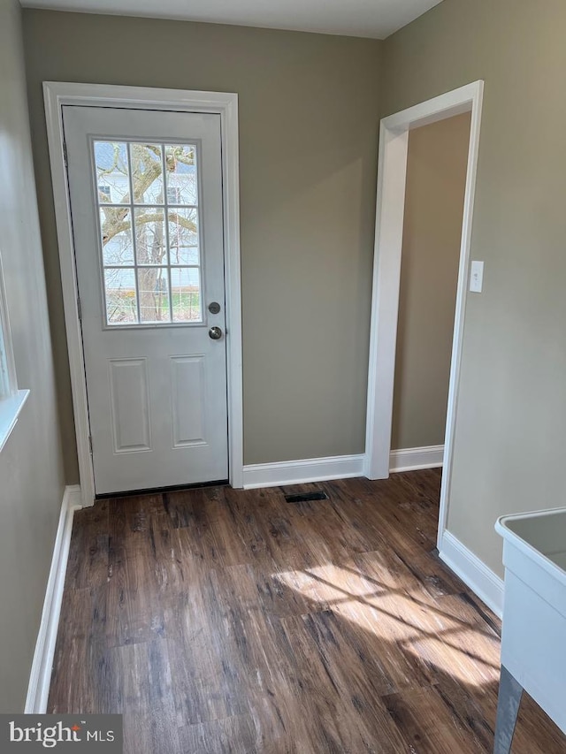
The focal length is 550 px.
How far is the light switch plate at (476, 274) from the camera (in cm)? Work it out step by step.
Opposite edges: (477, 260), (475, 293)
Physical size ≈ 13.0 cm
Size in the image = √((477 − 475)² + (293 − 260)²) = 33 px
Depth = focal length × physical size / size in the image = 550 × 13.0 / 33 = 216.7 cm
